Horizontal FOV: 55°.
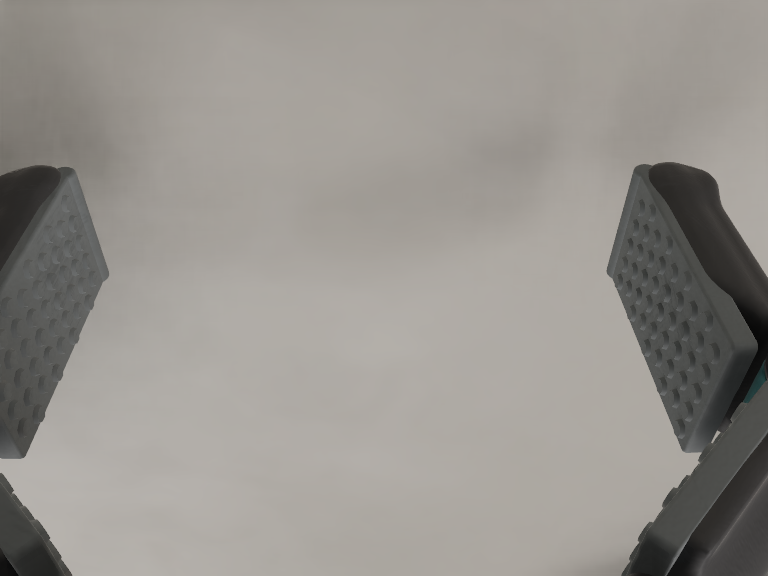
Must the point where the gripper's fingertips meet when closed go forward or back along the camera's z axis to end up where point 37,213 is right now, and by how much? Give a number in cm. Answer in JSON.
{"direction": "back", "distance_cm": 1.9}

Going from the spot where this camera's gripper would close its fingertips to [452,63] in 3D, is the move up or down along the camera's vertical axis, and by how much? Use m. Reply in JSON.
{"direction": "up", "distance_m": 0.028}

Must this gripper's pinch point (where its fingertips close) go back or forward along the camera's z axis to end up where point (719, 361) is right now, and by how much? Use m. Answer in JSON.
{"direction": "back", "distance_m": 0.037}

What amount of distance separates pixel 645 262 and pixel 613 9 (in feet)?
0.145

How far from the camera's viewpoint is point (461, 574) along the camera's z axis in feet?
0.892

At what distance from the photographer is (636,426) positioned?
21.0 centimetres

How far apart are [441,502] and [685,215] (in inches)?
5.86

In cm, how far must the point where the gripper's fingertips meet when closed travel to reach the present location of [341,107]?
2.2

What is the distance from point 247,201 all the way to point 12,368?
0.203ft

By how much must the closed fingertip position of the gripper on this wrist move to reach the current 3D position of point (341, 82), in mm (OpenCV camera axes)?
(-3, -25, 0)

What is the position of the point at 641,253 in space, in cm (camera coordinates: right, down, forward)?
(4.4, -0.6, 12.5)

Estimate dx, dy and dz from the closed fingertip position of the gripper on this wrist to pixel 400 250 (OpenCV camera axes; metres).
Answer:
(0.009, 0.005, 0.028)

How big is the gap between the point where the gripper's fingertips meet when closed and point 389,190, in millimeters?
19

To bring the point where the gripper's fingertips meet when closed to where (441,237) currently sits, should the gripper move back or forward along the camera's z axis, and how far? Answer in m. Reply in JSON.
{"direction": "forward", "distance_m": 0.026}

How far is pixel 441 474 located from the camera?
0.226 m

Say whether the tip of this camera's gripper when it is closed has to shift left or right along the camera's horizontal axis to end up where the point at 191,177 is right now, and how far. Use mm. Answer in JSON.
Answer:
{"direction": "left", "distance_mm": 34}

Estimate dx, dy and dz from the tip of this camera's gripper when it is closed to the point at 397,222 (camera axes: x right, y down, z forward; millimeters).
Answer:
(8, -1, 23)

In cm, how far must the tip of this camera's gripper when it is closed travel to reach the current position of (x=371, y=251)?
2.9

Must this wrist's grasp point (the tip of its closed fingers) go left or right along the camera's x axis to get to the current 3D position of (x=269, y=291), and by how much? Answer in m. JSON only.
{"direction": "left", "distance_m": 0.022}

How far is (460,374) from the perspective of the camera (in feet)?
0.634
